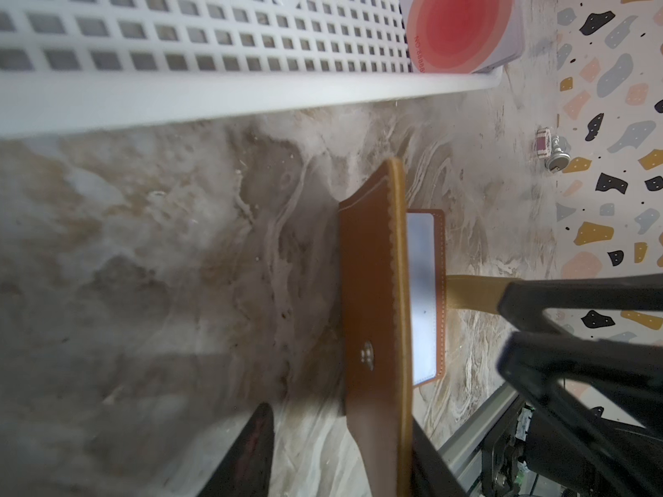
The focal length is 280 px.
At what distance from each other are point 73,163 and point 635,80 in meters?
0.748

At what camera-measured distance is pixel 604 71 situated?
0.509 meters

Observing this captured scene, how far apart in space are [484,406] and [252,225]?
0.289 metres

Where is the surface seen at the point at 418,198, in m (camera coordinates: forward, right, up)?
(0.193, 0.060, 0.031)

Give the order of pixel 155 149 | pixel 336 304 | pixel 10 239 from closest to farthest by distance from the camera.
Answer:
pixel 10 239, pixel 155 149, pixel 336 304

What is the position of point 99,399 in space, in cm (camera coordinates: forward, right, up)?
(7.9, -6.7, -4.1)

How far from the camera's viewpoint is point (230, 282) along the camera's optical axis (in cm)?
10.5

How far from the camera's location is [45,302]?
0.072 metres

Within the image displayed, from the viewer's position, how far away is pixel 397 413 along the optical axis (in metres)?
0.073

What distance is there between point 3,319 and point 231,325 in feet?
0.188

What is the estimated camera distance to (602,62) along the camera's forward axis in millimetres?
510

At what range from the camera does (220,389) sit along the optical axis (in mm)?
101

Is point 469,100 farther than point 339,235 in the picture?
Yes

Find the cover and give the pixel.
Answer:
[373, 301]

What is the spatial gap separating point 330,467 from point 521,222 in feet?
1.138

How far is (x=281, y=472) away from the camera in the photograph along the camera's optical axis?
0.384 ft

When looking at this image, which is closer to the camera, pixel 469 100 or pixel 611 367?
pixel 611 367

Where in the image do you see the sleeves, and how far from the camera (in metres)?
[422, 293], 0.163 metres

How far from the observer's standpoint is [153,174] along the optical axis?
8.9cm
